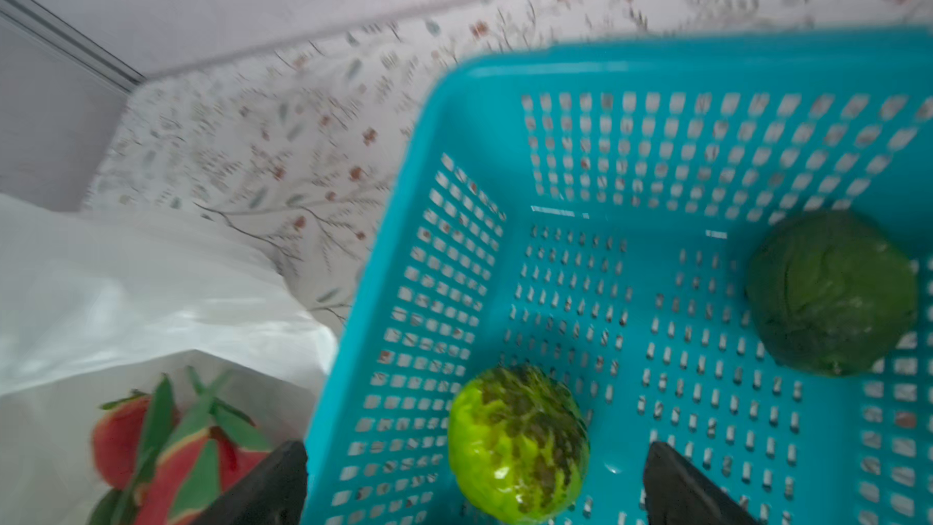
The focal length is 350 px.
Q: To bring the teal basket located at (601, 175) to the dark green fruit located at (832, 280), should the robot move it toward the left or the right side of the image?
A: right
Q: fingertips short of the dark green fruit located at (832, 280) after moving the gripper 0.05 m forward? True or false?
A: true
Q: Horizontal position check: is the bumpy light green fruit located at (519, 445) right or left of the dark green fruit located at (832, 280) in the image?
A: left
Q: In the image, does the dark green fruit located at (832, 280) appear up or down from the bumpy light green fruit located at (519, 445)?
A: up
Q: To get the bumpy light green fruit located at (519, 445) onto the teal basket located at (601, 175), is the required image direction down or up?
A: up
